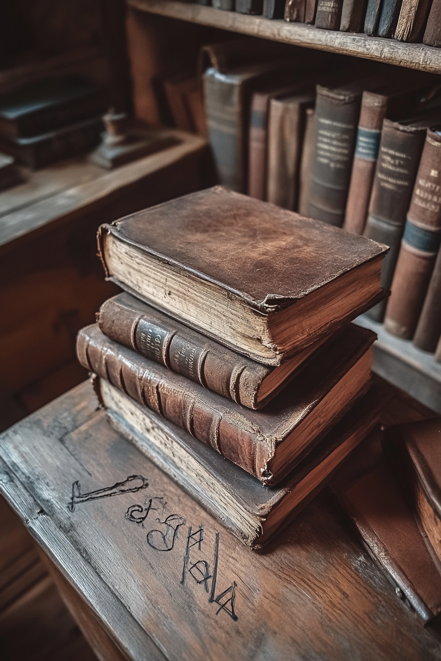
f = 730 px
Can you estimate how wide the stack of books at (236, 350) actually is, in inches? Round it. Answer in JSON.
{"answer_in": 11}

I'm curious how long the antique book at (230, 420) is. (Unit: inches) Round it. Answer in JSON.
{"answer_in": 10}

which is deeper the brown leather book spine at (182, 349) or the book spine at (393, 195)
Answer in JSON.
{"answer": "book spine"}

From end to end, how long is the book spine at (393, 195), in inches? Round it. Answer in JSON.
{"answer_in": 8}

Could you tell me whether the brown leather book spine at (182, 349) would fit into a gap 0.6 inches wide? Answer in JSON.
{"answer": false}

